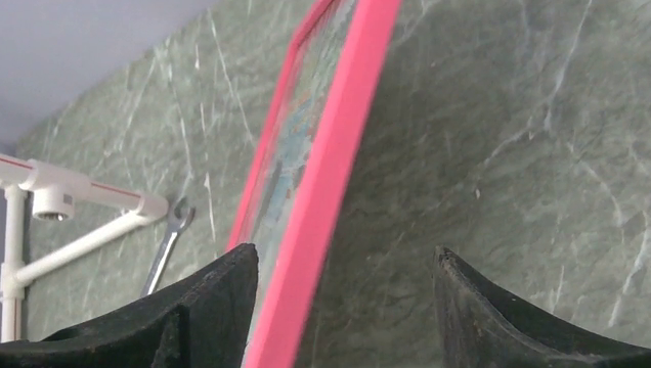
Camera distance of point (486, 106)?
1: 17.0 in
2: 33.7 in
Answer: 1: 17.0 in
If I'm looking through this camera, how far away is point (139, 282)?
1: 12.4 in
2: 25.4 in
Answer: 2: 25.4 in
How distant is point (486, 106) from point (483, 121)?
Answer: 0.6 in
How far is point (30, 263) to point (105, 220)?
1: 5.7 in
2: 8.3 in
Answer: 2: 8.3 in
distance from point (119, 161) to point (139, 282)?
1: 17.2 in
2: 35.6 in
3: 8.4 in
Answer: 3: 8.4 in
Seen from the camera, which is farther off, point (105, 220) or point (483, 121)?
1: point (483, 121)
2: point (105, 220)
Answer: 2: point (105, 220)
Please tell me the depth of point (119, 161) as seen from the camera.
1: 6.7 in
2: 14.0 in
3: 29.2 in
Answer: 3: 29.2 in
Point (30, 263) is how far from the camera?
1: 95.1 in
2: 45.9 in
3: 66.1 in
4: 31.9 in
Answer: 4: 31.9 in
